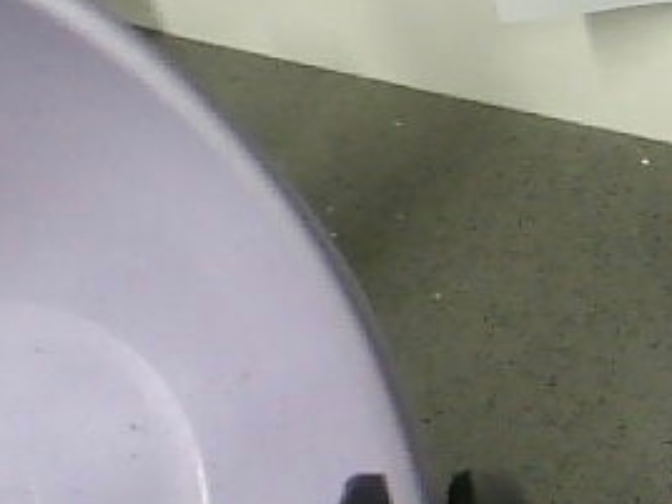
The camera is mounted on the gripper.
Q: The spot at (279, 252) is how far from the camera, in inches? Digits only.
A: 5.3
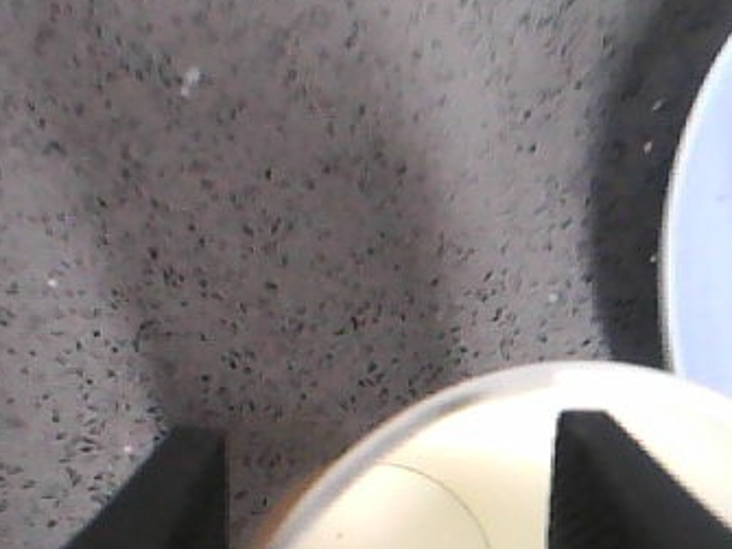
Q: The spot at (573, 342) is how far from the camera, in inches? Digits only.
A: 10.6
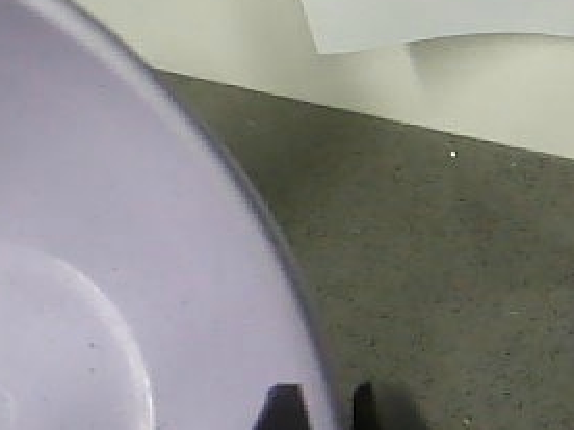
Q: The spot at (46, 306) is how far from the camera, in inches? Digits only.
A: 6.4
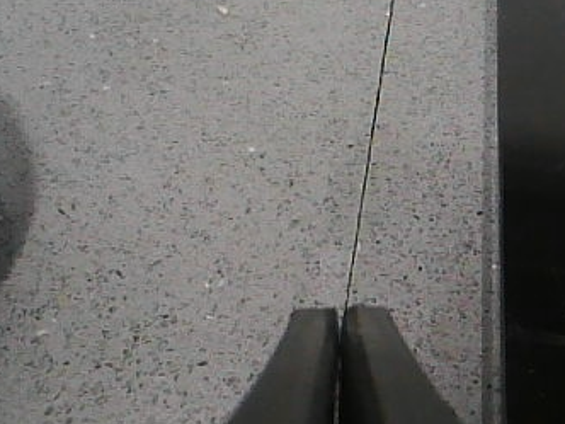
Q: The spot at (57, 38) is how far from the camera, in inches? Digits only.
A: 16.8
